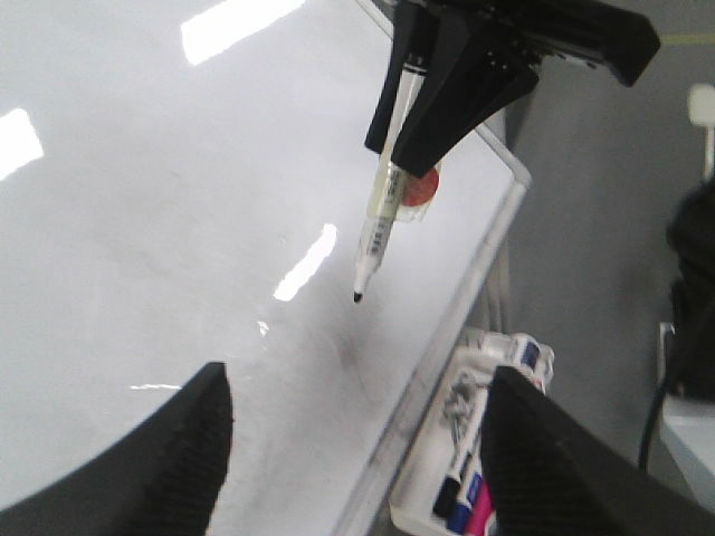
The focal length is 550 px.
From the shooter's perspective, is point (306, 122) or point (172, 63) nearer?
point (172, 63)

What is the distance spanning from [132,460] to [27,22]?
352 mm

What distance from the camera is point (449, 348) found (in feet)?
1.38

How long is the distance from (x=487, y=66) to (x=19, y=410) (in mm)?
255

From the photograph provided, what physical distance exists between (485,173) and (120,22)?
0.36 metres

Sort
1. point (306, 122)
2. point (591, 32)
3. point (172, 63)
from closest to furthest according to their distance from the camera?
point (591, 32) < point (172, 63) < point (306, 122)

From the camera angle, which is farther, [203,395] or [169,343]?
[169,343]

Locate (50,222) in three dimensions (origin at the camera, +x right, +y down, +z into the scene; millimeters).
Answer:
(-162, -12, 292)

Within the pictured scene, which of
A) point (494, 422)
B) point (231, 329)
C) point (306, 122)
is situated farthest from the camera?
point (306, 122)

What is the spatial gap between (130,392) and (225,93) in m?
0.23

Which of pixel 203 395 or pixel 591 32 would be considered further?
pixel 591 32

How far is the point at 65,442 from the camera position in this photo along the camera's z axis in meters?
0.25

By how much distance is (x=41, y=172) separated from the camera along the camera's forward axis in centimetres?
30.2

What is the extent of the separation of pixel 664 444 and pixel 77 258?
455 mm

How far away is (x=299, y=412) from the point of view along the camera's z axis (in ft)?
1.07

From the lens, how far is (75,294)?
283mm

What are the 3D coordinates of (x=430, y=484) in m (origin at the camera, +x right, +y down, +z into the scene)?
(0.065, 0.215, 0.499)

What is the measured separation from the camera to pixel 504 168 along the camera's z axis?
1.990 ft

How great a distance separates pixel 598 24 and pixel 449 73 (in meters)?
0.06

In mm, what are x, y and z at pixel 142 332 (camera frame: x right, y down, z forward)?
(-115, 46, 295)

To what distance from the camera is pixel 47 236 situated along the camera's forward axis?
28.8 cm

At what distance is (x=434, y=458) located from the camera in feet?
1.71

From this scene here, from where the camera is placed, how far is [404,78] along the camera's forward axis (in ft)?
0.83
